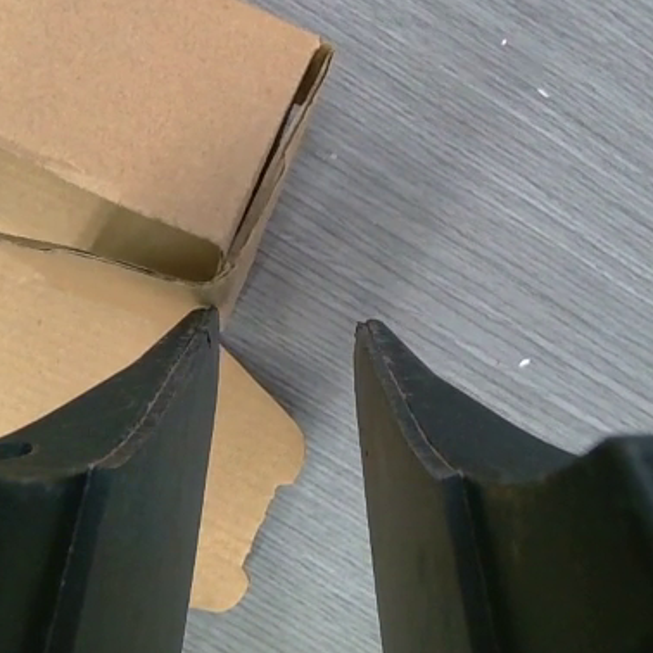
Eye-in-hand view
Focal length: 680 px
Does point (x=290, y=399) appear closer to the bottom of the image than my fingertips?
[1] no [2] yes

[2] yes

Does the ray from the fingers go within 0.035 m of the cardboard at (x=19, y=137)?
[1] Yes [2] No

[2] No

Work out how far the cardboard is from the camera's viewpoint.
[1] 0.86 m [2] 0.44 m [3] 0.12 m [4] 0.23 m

[3] 0.12 m

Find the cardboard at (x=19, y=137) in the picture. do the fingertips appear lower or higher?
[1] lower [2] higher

[1] lower

